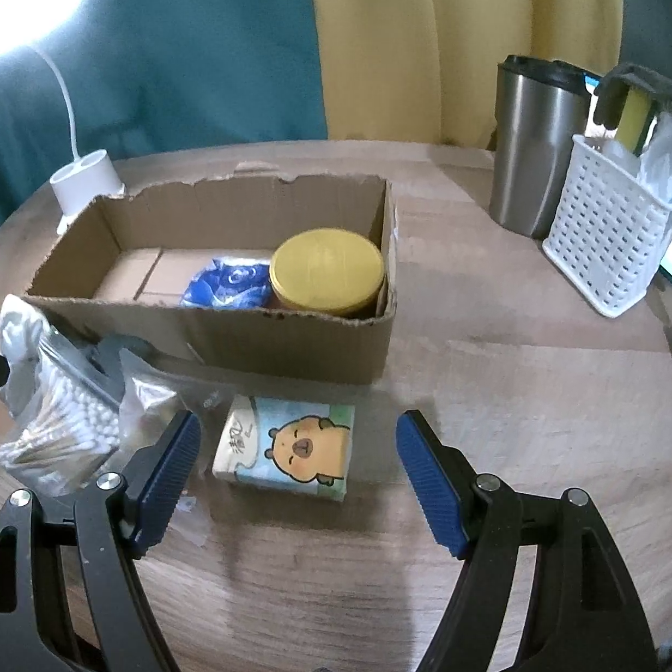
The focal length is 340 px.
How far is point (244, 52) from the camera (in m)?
0.332
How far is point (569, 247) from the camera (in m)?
0.206
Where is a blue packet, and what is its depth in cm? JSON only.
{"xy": [228, 284], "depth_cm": 22.9}
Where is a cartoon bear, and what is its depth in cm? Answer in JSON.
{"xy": [309, 448], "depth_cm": 14.7}
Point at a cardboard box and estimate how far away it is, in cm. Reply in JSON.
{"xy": [122, 266], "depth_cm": 28.2}
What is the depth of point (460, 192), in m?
0.315
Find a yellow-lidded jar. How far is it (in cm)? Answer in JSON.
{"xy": [331, 271], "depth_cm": 15.8}
